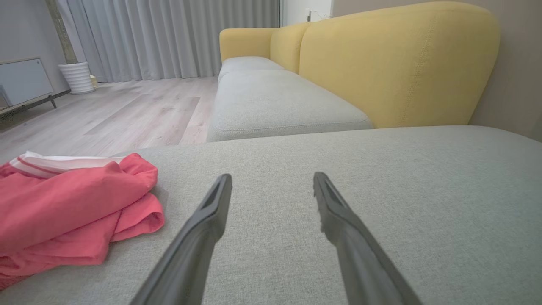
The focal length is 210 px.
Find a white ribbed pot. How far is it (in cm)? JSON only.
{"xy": [77, 77], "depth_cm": 251.1}
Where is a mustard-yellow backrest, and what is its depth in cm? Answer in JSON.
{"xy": [398, 63], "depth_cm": 63.1}
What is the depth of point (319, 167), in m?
0.34
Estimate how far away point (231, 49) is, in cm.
261.3
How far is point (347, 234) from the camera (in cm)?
7.1
